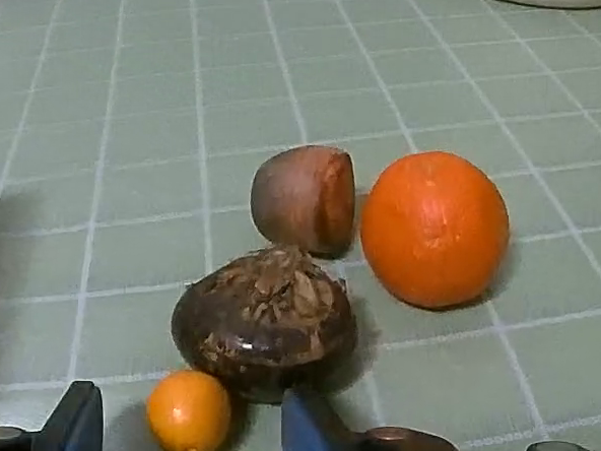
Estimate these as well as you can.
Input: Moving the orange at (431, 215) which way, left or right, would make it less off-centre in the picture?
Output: left
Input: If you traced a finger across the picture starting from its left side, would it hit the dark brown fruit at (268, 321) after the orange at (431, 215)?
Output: no
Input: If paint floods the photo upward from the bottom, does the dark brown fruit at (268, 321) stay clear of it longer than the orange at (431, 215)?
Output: no
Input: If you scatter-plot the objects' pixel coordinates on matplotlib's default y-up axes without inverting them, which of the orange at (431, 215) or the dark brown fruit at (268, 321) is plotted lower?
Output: the orange
